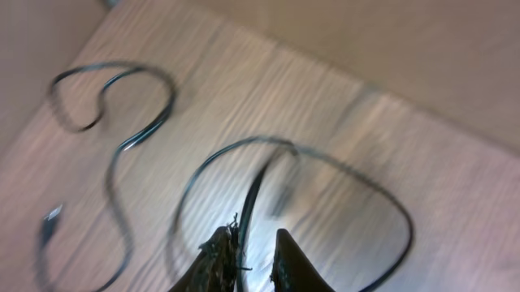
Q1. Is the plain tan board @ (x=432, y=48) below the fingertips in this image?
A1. no

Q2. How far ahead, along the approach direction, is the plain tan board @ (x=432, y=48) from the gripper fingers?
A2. 166mm

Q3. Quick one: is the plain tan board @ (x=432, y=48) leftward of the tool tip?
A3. no

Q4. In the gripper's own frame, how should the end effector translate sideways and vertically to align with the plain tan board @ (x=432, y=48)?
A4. right 148mm and up 54mm

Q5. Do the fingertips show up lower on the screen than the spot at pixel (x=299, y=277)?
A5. no

